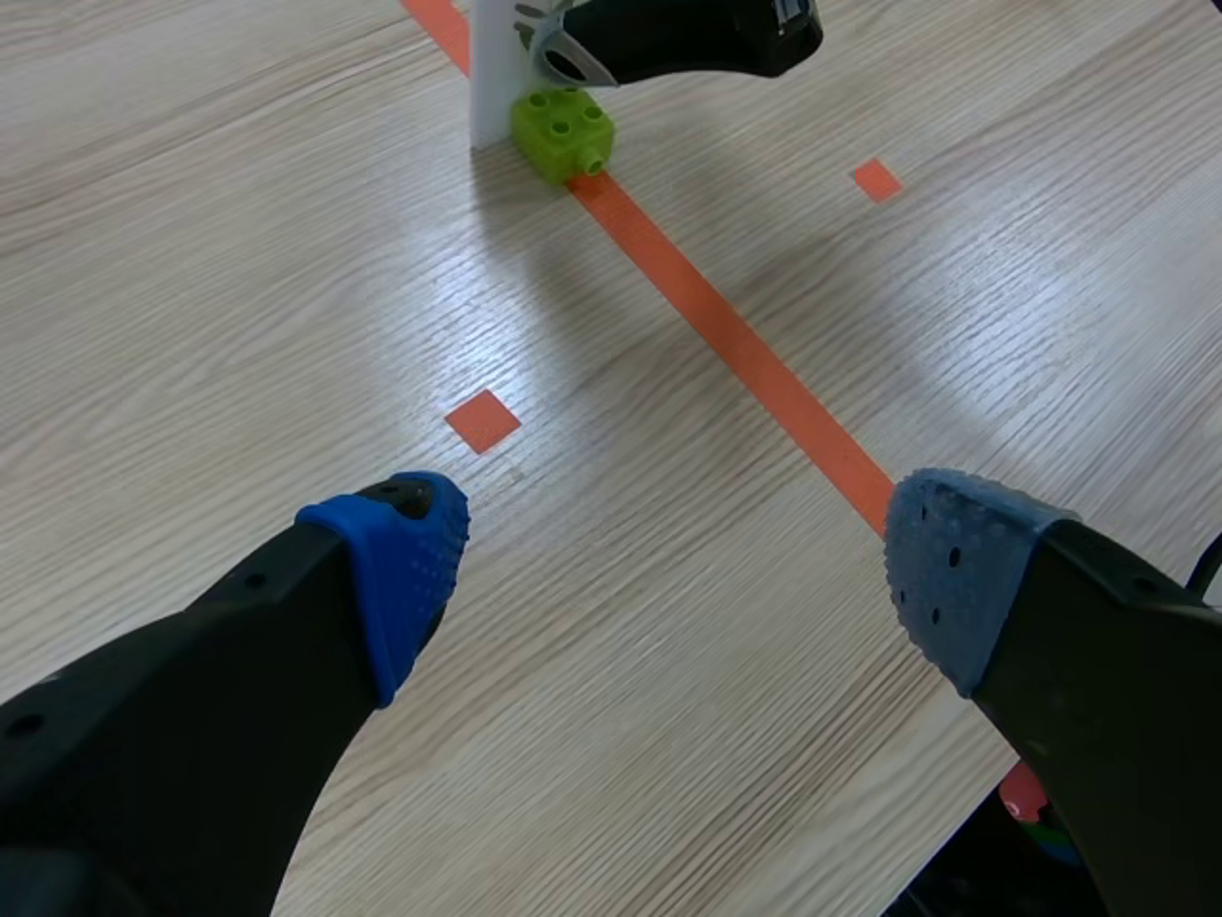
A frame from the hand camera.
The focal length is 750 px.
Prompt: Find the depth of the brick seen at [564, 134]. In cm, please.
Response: 30.5

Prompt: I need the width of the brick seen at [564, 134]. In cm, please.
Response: 3.6

